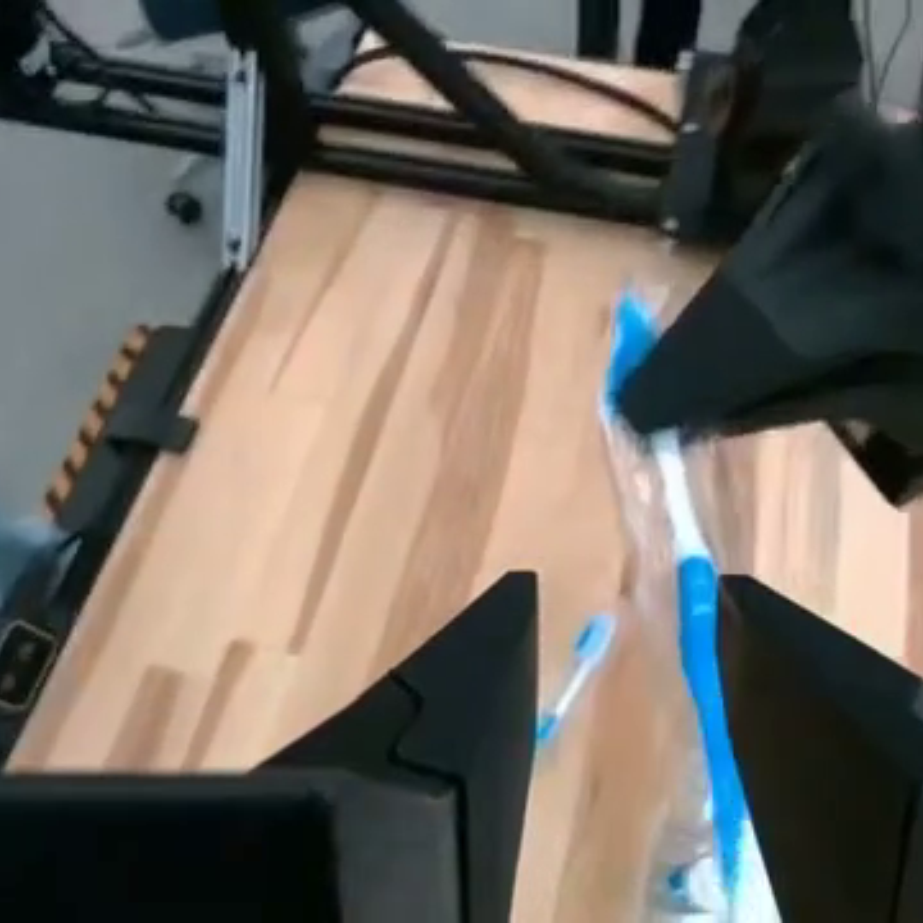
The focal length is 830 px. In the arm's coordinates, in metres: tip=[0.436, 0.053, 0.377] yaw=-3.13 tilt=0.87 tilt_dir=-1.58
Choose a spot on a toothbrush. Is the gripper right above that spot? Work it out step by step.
Toothbrush: at (590, 644)
Where the gripper would land: (557, 849)
Gap right in the picture: about 0.020 m
Gap up in the picture: about 0.113 m
Picture right, in the arm's axes = (cos(yaw), sin(yaw)) = (cos(-3.13), sin(-3.13)) = (-1.000, -0.012)
Picture up, in the arm's axes = (-sin(yaw), cos(yaw)) = (0.012, -1.000)
Move = gap right * picture right + gap up * picture up = 0.020 * (-1.000, -0.012) + 0.113 * (0.012, -1.000) = (-0.019, -0.113) m
New position = tip + move = (0.436, 0.053) + (-0.019, -0.113) = (0.417, -0.060) m
Length of the move = sqrt((-0.019)^2 + (-0.113)^2) = 0.115 m
Lined up (within 0.02 m)? 0.115 >= 0.02, so no
